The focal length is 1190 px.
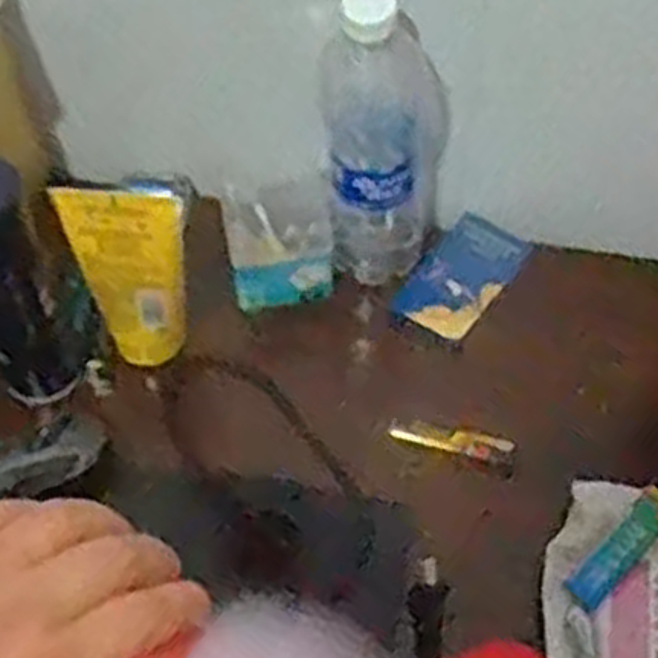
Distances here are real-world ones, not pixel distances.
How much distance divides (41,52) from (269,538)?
359 millimetres

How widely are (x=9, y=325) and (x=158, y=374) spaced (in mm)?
115

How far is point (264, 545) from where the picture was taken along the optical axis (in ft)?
2.396

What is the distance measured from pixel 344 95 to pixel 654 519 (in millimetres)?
309

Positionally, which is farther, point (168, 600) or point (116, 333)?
point (116, 333)

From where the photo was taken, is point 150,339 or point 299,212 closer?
point 150,339

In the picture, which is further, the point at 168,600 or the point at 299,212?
the point at 299,212

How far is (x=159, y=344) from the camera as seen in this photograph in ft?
2.549

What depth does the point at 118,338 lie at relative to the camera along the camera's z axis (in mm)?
767

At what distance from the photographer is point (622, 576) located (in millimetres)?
683

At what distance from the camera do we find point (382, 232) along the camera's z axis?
0.822 meters

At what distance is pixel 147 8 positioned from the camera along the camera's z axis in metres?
0.785

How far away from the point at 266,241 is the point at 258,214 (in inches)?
0.89

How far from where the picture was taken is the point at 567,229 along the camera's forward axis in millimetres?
858

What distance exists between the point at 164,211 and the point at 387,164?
0.478 ft

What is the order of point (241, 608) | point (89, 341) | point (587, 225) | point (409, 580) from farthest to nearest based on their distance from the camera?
point (587, 225) > point (89, 341) > point (409, 580) > point (241, 608)

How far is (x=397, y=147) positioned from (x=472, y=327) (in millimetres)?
142

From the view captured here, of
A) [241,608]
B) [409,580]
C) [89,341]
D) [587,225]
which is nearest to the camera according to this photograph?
[241,608]

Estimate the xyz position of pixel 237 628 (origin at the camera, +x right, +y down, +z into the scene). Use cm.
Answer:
(-3.2, 10.5, 41.8)

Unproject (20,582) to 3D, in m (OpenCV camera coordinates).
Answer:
(-0.112, 0.092, 0.437)

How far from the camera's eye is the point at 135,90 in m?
0.822

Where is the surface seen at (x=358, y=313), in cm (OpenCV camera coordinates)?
(2.1, -1.1, 86.5)

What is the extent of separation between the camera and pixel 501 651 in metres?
0.569
